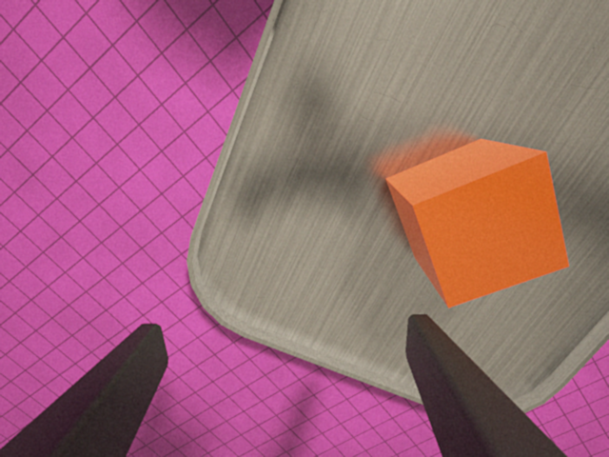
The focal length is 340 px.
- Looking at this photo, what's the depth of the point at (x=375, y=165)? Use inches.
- 5.6 in.
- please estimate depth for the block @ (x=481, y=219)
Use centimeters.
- The camera is 10.6 cm from the block @ (x=481, y=219).
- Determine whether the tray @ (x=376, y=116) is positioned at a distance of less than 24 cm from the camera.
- Yes
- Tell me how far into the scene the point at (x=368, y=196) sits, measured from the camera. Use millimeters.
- That's 146 mm.
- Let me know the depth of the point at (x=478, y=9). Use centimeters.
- Estimated at 12.1 cm.
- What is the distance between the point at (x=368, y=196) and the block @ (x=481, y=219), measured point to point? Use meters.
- Straight line: 0.050 m.
